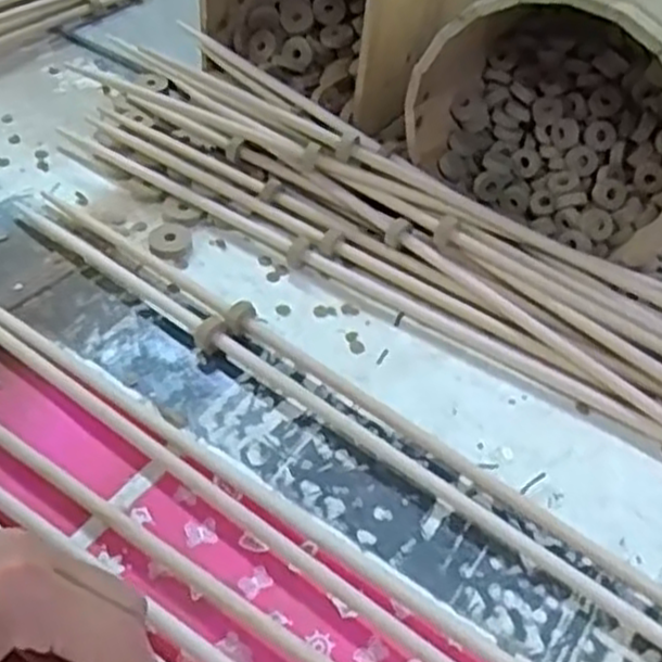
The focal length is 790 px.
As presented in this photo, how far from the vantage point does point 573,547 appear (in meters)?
0.497

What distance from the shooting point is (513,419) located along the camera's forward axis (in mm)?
558

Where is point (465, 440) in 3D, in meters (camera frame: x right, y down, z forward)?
(0.090, 0.072, 0.544)

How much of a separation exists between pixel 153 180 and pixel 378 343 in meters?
0.258

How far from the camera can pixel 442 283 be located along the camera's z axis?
623 millimetres

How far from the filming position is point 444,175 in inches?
26.37

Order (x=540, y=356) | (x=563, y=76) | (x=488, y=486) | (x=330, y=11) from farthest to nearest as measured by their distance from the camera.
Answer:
(x=330, y=11), (x=563, y=76), (x=540, y=356), (x=488, y=486)

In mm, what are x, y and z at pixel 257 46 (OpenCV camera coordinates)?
(-76, -294, 792)

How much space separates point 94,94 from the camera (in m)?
0.784

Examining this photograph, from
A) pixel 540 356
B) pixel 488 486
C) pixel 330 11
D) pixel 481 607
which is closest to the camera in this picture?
pixel 481 607

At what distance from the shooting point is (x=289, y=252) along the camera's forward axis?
2.095 ft

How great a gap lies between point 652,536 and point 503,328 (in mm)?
177

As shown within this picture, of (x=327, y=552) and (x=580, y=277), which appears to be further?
(x=580, y=277)

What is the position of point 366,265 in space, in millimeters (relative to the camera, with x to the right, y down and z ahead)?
(28, -53, 628)

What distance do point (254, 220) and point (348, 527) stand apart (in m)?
0.283

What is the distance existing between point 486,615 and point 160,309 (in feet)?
1.017

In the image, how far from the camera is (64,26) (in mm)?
866

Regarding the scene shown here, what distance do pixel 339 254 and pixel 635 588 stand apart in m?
0.309

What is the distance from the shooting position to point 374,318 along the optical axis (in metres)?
0.614

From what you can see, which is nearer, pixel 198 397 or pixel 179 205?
pixel 198 397

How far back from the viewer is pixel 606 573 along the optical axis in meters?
0.487

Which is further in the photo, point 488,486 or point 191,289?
point 191,289

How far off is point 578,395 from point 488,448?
8.6 cm
